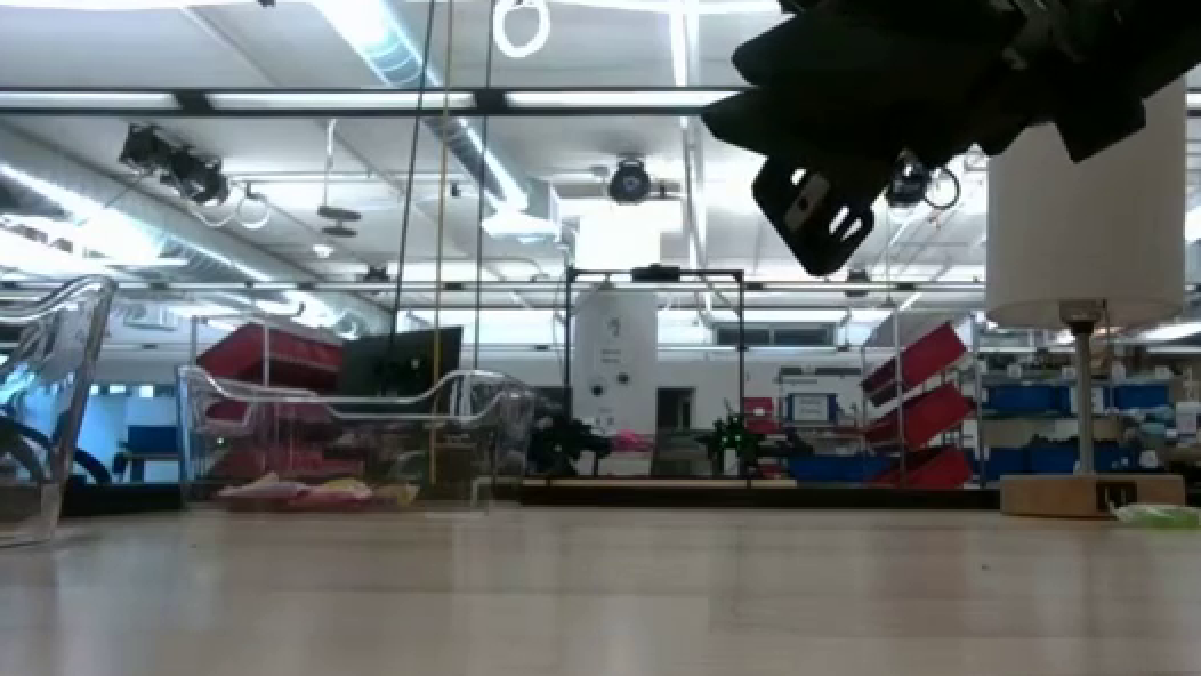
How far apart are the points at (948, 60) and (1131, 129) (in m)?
0.15
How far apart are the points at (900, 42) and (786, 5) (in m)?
0.10
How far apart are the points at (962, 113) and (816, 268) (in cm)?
8.4
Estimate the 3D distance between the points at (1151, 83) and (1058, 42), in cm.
10.6
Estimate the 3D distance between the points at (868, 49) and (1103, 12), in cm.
14.6
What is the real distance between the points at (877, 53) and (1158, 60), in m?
0.19
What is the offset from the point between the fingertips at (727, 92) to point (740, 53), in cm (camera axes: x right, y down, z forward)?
0.4, -0.8, -0.9
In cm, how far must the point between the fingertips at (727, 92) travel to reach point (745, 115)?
1.4
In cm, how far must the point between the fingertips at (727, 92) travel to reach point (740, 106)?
1.4
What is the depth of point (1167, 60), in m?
0.33
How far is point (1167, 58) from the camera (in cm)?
33.2
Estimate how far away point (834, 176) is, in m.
0.27
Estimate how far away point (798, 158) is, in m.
0.25
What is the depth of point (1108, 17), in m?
0.30
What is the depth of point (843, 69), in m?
0.22
